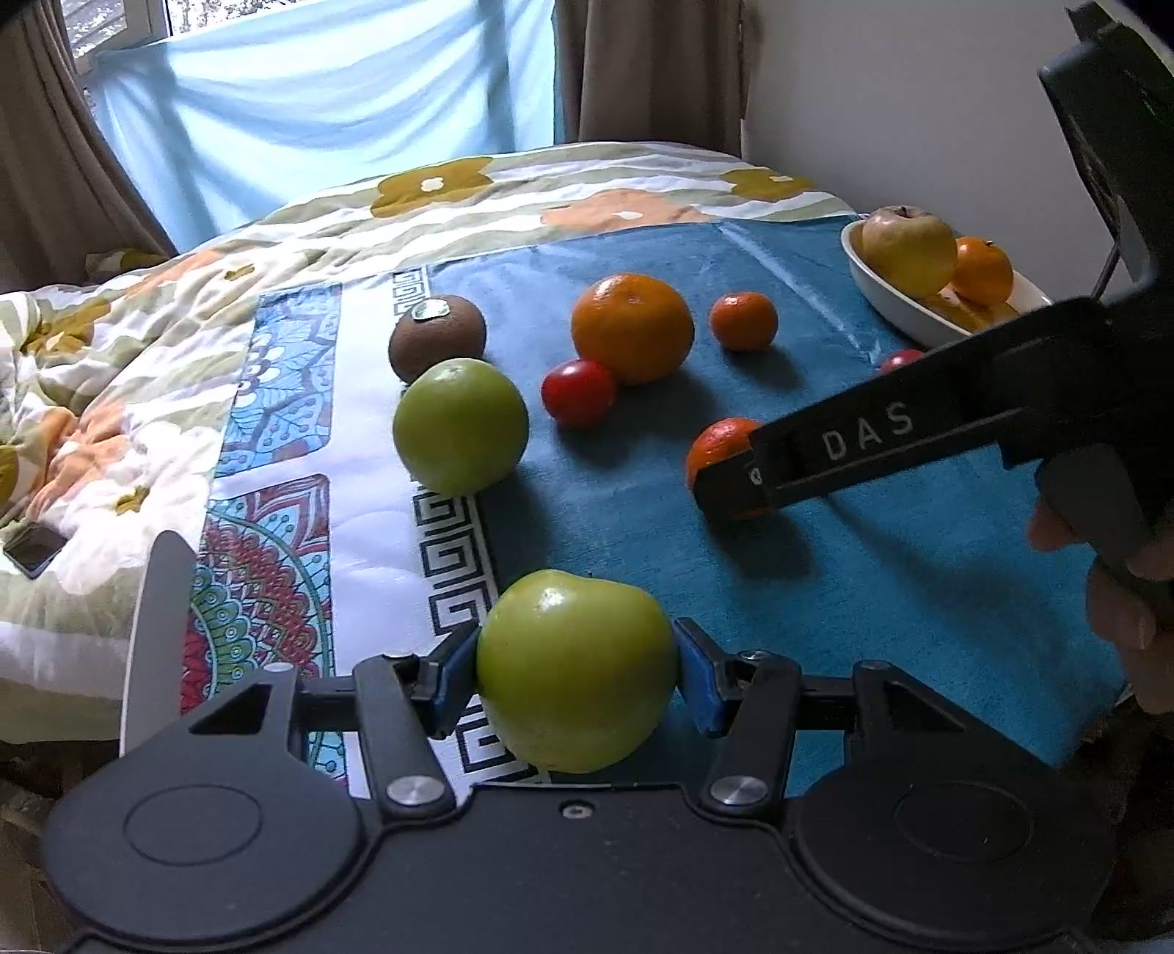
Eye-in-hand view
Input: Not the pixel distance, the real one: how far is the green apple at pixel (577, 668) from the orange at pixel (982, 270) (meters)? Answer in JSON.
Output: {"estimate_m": 0.413}
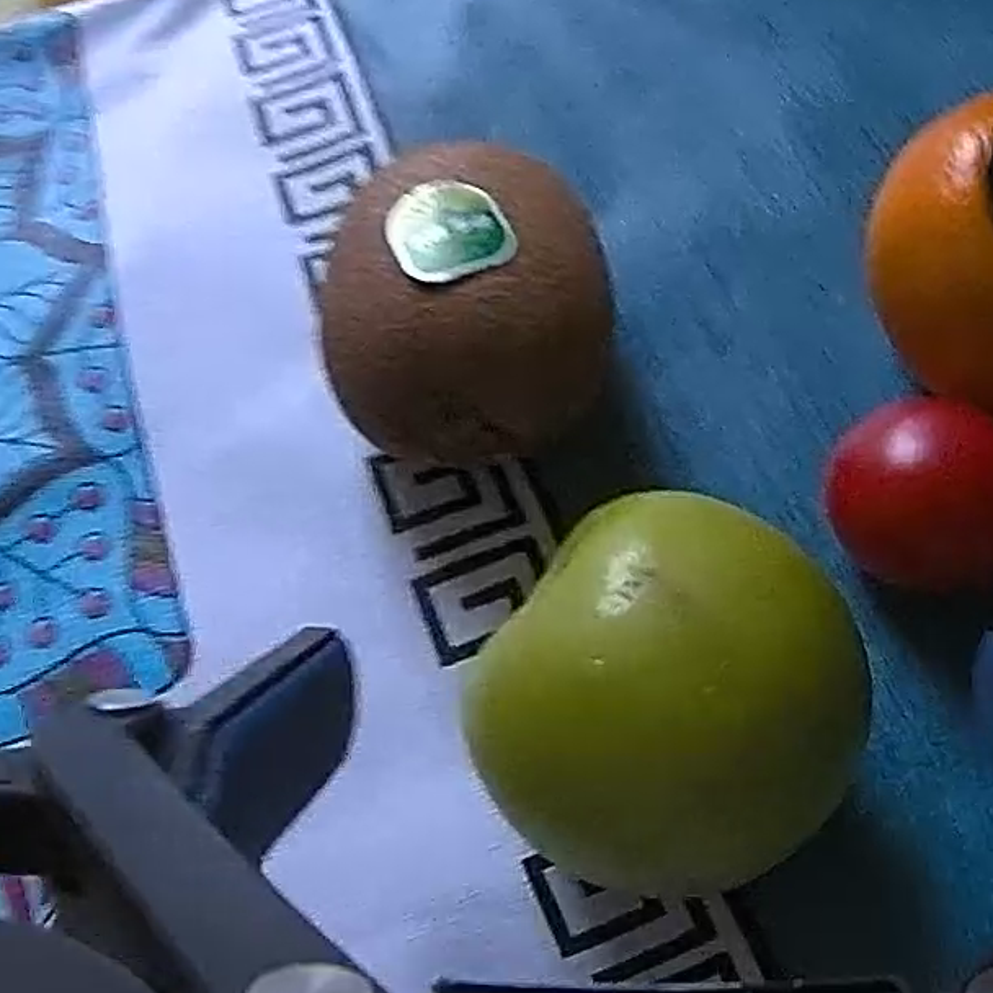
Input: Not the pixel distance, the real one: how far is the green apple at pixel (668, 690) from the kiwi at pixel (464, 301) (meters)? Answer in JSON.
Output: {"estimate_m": 0.089}
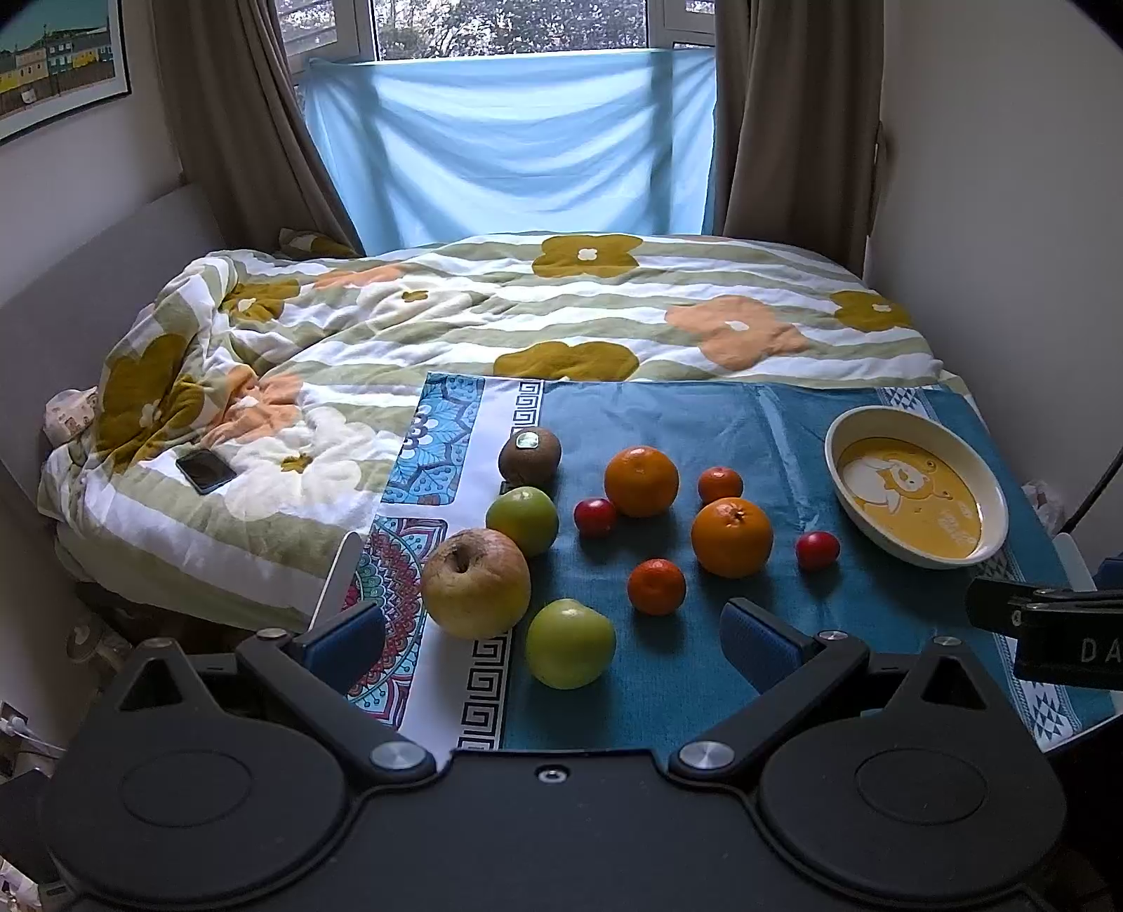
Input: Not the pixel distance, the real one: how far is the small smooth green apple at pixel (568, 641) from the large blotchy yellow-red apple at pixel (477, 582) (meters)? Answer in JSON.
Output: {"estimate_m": 0.065}
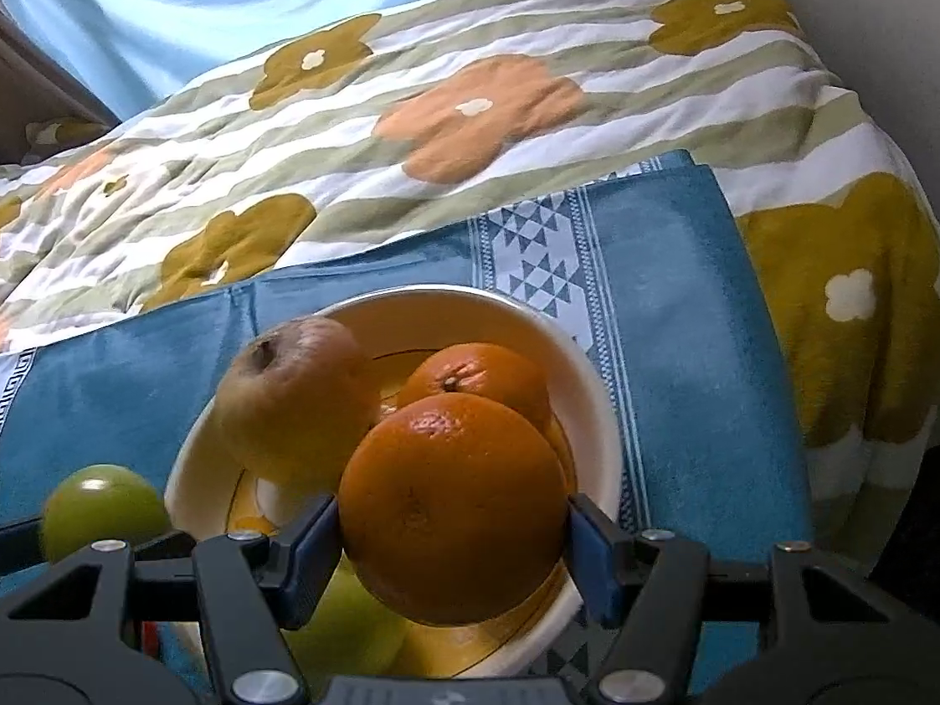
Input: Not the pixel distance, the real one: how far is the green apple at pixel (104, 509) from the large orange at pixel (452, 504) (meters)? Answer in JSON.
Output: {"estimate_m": 0.138}
